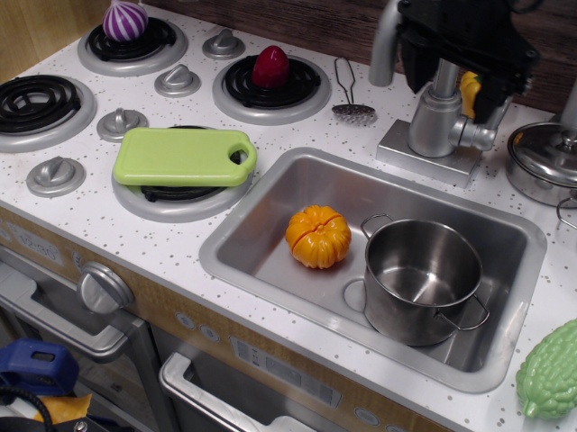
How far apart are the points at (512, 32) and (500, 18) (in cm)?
1.4
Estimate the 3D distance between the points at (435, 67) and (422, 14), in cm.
6.1
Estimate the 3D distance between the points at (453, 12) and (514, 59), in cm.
4.6
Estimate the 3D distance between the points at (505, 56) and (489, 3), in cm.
3.3
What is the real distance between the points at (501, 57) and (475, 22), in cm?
2.8
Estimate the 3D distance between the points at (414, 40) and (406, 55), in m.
0.014
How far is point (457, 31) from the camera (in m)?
0.337
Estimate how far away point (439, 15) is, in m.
0.338
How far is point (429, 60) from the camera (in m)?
0.399
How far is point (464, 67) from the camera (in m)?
0.366
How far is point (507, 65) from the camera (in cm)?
34.1
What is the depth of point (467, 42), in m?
0.338
